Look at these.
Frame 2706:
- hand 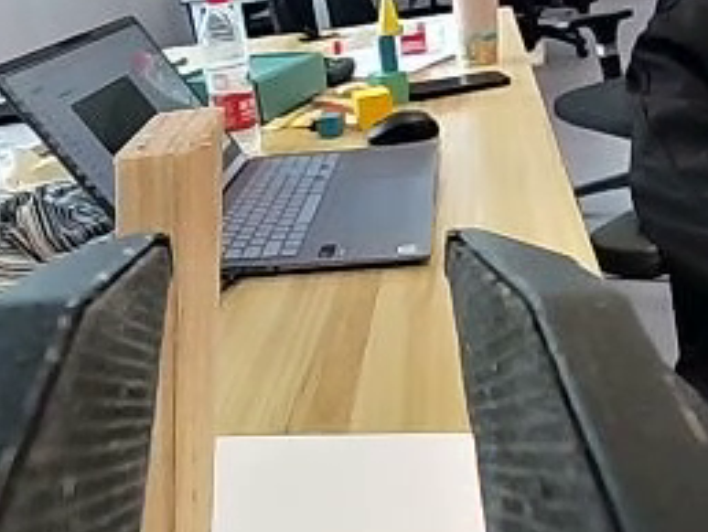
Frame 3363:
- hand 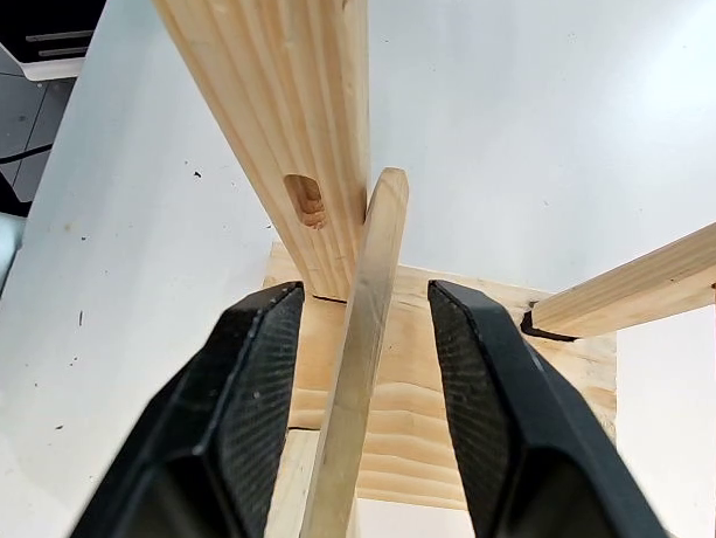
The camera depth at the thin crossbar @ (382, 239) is 10.0 cm.
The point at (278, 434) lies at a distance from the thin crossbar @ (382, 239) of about 5.6 cm.
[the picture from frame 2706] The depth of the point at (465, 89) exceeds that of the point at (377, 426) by 76.1 cm.
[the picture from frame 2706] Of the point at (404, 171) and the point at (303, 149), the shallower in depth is the point at (404, 171).
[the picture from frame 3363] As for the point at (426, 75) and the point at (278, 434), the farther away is the point at (426, 75).
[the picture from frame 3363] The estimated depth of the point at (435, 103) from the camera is 30.1 cm.
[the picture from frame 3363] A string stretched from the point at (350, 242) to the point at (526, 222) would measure 20.6 cm.
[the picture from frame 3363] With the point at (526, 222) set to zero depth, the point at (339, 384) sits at -19.5 cm.
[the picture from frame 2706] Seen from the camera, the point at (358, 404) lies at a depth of 53.5 cm.
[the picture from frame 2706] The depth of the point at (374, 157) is 100.6 cm.
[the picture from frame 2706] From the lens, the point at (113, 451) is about 7.6 cm away.
